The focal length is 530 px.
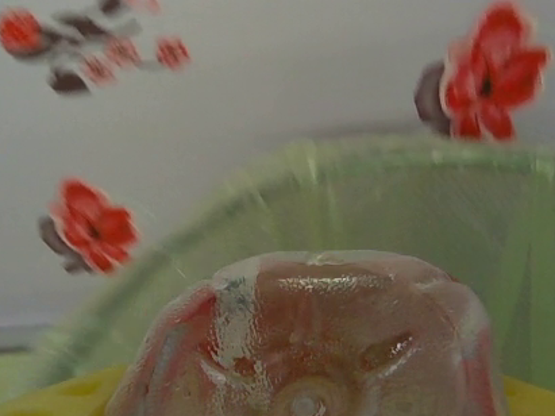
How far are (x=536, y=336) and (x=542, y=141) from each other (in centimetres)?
19.2

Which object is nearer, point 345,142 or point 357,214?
point 357,214

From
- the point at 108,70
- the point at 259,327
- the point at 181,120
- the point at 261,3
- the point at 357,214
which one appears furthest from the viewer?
the point at 181,120

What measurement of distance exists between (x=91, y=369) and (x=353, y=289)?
13.3 centimetres

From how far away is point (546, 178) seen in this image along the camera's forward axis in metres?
0.207

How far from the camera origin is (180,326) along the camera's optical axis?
6.9 centimetres

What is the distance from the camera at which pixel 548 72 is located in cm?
34.9

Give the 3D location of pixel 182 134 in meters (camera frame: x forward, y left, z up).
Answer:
(0.385, 0.069, 0.054)

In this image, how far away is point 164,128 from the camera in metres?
0.382

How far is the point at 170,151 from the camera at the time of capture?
1.300 feet

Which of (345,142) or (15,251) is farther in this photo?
(15,251)

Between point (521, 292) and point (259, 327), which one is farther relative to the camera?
point (521, 292)

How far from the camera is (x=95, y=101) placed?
366mm

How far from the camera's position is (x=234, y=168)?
406mm

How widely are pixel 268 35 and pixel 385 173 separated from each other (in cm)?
15.5

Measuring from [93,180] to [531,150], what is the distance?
0.322m

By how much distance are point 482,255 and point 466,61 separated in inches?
6.38

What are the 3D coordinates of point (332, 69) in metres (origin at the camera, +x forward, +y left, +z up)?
(0.349, -0.037, 0.093)

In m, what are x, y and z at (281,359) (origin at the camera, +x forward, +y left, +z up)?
(0.067, 0.000, -0.019)

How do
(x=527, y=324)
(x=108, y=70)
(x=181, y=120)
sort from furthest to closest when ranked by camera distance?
(x=181, y=120) → (x=108, y=70) → (x=527, y=324)

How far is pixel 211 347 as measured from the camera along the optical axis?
0.222 feet

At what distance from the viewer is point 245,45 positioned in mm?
337

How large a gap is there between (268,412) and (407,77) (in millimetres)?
322
